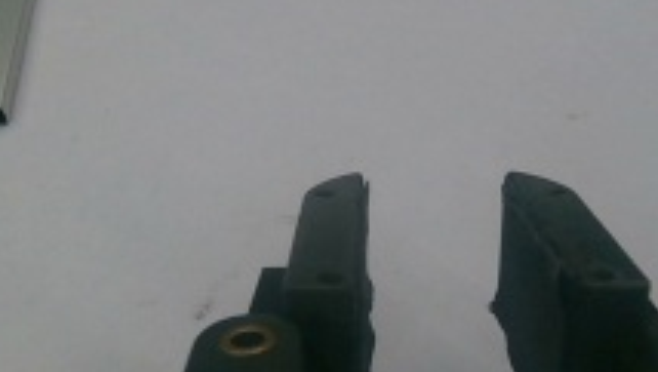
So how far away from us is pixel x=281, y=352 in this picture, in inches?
2.6
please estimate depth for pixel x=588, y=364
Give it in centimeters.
7.1
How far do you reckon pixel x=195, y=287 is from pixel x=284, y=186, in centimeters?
3.8
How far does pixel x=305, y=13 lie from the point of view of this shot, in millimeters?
229
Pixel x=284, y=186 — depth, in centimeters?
17.9
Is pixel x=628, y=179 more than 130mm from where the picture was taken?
Yes.
